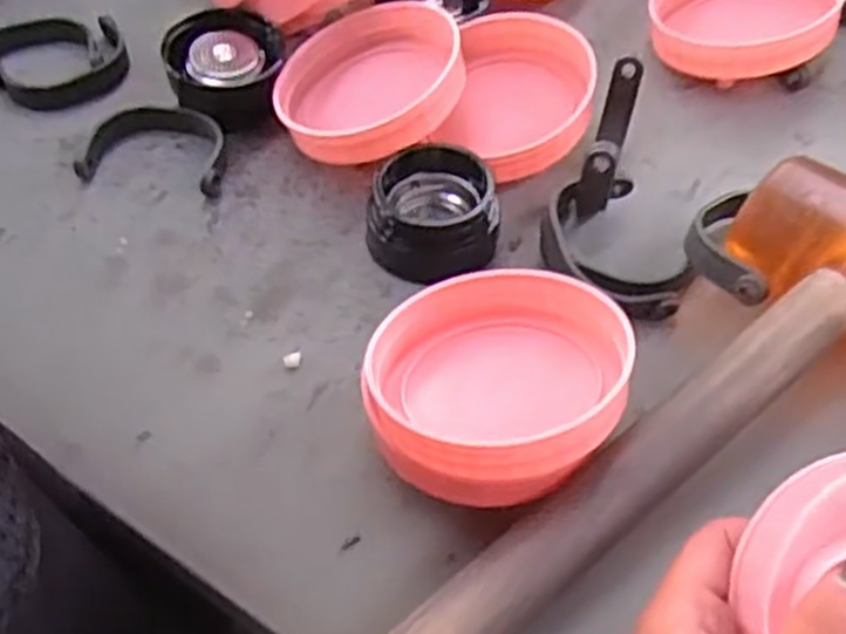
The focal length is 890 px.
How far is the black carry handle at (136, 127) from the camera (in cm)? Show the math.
Opposite edges: (75, 162), (222, 181)
Real size ≈ 7.5 cm
Apparent size = sqrt((222 - 75)^2 + (181 - 162)^2) = 148 px
Depth = focal length * real size / apparent size = 890 * 7.5 / 148 = 45.1 cm
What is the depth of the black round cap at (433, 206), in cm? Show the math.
Opposite edges: (428, 144), (428, 285)
Real size ≈ 6.5 cm
Apparent size = 285 - 144 = 141 px
Depth = focal length * real size / apparent size = 890 * 6.5 / 141 = 41.0 cm
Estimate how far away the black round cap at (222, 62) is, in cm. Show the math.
Opposite edges: (160, 53), (285, 53)
Real size ≈ 6.5 cm
Apparent size = 285 - 160 = 125 px
Depth = focal length * real size / apparent size = 890 * 6.5 / 125 = 46.3 cm
